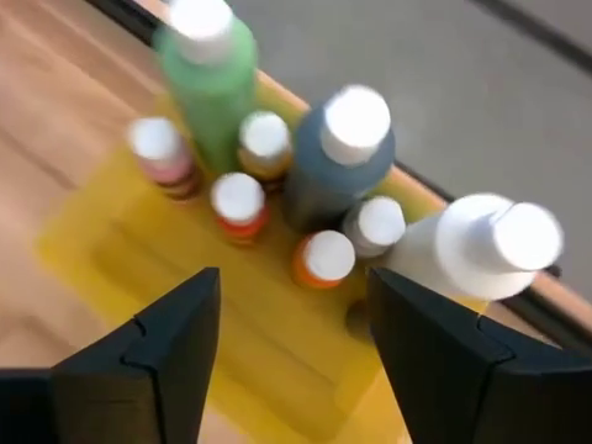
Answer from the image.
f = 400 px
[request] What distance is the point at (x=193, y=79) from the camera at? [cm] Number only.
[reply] 19.5
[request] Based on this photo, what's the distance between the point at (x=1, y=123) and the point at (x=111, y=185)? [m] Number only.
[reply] 0.112
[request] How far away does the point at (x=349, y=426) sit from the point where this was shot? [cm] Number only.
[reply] 29.9
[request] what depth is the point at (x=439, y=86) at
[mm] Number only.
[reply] 1306
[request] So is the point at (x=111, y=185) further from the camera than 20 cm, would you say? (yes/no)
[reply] Yes
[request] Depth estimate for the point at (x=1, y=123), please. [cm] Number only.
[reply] 31.8
